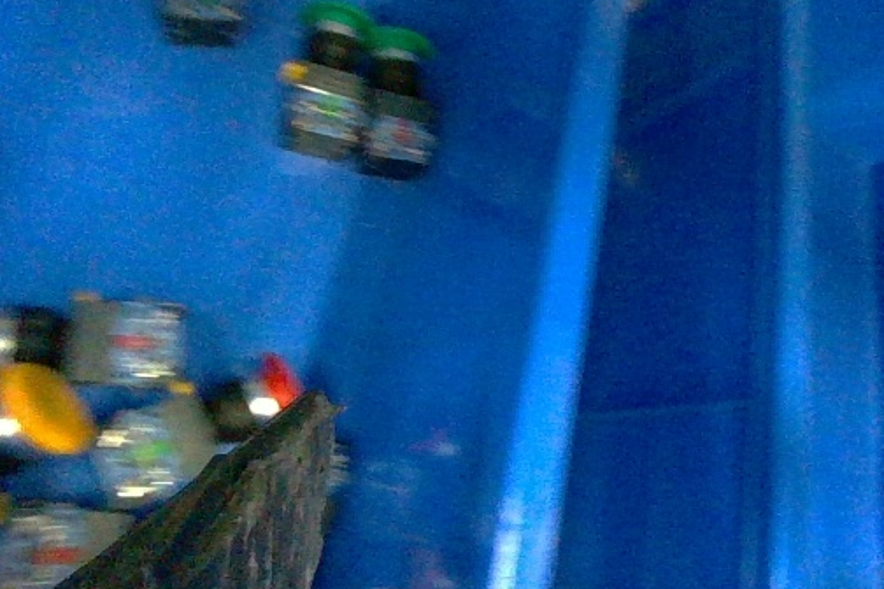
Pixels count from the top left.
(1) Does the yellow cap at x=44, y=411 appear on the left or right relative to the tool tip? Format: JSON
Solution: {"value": "left"}
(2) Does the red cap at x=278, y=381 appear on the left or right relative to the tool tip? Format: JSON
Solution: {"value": "left"}
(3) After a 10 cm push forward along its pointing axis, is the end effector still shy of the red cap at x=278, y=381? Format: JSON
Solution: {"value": true}
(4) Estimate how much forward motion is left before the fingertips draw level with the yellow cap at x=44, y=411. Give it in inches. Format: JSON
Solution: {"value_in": 4.2}
